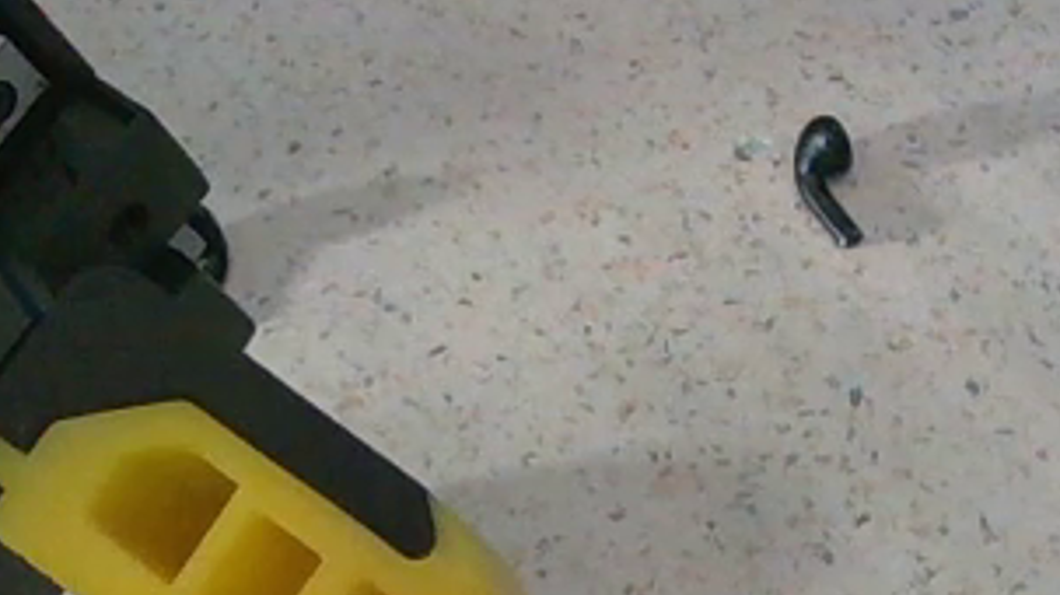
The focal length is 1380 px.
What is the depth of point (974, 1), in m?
0.363
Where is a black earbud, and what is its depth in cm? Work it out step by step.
Position in the image: (823, 148)
Edge pixels: (821, 116), (831, 231)
Span in pixels = √((831 − 821)² + (231 − 116)²) = 115 px
Real span ≈ 2.8 cm
Distance = focal length × real span / span in pixels = 1380 × 2.8 / 115 = 33.6 cm
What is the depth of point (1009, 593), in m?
0.287
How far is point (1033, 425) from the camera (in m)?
0.304
